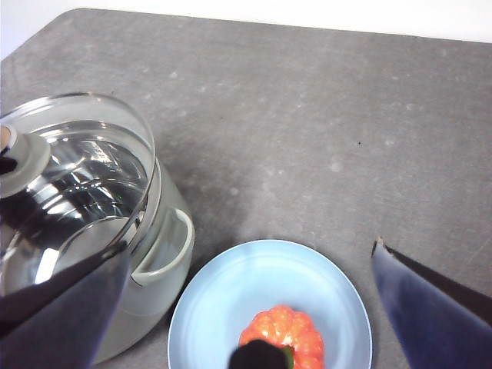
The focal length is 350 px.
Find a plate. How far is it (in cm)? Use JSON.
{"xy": [231, 300], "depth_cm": 38.8}
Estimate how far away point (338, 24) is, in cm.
67.6
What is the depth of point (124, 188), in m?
0.434
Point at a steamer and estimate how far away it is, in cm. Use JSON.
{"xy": [157, 261], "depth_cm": 31.1}
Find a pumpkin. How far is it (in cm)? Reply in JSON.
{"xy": [280, 330], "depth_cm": 31.0}
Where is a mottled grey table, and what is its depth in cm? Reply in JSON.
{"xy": [307, 116], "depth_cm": 54.5}
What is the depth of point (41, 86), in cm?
68.7
